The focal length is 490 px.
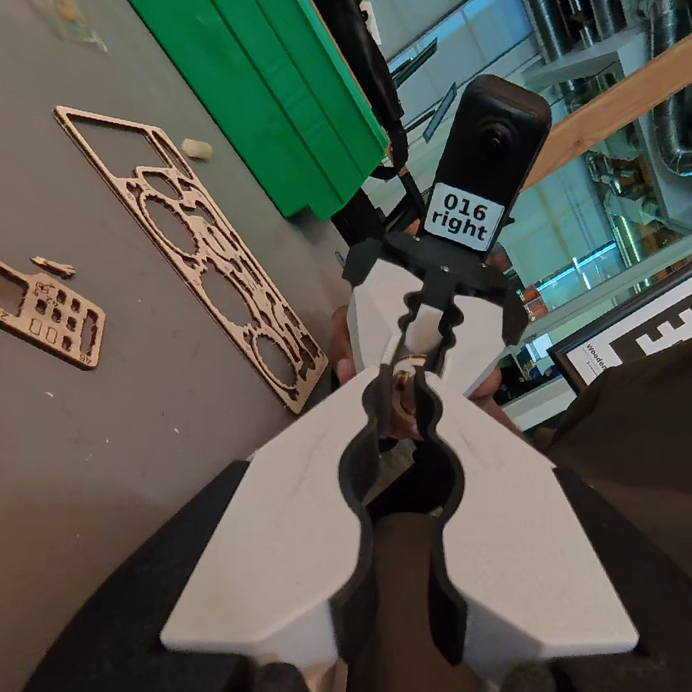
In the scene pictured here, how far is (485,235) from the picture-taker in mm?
279

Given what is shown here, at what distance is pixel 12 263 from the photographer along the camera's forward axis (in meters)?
0.172

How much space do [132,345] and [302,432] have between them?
115mm

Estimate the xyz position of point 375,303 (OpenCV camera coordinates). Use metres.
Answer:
(0.013, -0.015, 0.197)

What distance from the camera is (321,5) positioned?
5.021 ft

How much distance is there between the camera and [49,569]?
0.398 feet

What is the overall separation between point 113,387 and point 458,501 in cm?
13.0

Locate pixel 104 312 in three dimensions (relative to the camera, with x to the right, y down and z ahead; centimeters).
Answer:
(-8.2, -0.9, 18.7)

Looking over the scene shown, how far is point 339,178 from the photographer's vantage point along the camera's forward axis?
42.6 cm

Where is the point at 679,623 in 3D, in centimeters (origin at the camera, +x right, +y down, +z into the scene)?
(4.5, 3.8, 5.6)

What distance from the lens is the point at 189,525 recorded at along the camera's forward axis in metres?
0.082

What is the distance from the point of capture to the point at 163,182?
0.290 metres

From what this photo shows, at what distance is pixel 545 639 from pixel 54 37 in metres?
0.330

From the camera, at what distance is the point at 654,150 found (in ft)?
12.422

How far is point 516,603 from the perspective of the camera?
6.1 centimetres
